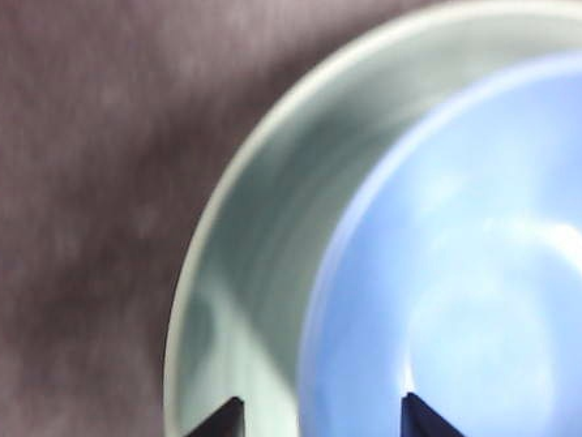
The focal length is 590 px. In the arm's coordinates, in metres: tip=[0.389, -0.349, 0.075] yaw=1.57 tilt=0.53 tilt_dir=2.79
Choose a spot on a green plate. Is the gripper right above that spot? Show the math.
Green plate: at (252, 257)
Going straight down, the gripper lands at: (327, 412)
Gap right in the image ≈ -0.014 m
Gap up in the image ≈ 0.037 m
Image right, in the arm's axes = (cos(yaw), sin(yaw)) = (cos(1.57), sin(1.57)) = (0.001, 1.000)
Image up, in the arm's axes = (-sin(yaw), cos(yaw)) = (-1.000, 0.001)
Move = gap right · image right + gap up · image up = -0.014 · (0.001, 1.000) + 0.037 · (-1.000, 0.001) = (-0.037, -0.014) m
Goal = tip + move = (0.389, -0.349) + (-0.037, -0.014) = (0.352, -0.363) m
Length of the move = √((-0.037)² + (-0.014)²) = 0.040 m
Lined up (within 0.02 m)? 0.040 ≥ 0.02, so no
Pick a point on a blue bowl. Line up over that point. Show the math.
Blue bowl: at (525, 324)
Going straight down, the gripper lands at: (327, 412)
Gap right in the image ≈ 0.066 m
Gap up in the image ≈ 0.020 m
Image right, in the arm's axes = (cos(yaw), sin(yaw)) = (cos(1.57), sin(1.57)) = (0.001, 1.000)
Image up, in the arm's axes = (-sin(yaw), cos(yaw)) = (-1.000, 0.001)
Move = gap right · image right + gap up · image up = 0.066 · (0.001, 1.000) + 0.020 · (-1.000, 0.001) = (-0.020, 0.066) m
Goal = tip + move = (0.389, -0.349) + (-0.020, 0.066) = (0.369, -0.283) m
Length of the move = √((-0.020)² + 0.066²) = 0.069 m
Lined up before the move (within 0.02 m)? 0.069 ≥ 0.02, so no
